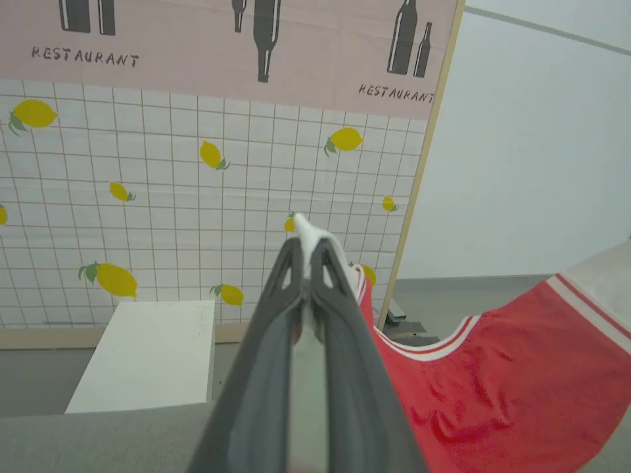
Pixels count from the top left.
the spot at (391, 62) depth (from camera) (meters):
0.646
range the spot at (169, 45) to the spot at (1, 201) (meters):
0.449
the spot at (169, 45) distance from lens (meters):
0.534
direct distance the spot at (100, 358)–the spot at (221, 202) (meters):
0.387
the spot at (221, 202) depth (meters):
0.682
the spot at (194, 77)–the spot at (599, 69) distance (meters):
1.208
the spot at (194, 77) camera depth (meters):
0.566
distance camera to the spot at (100, 358) (meters):
0.591
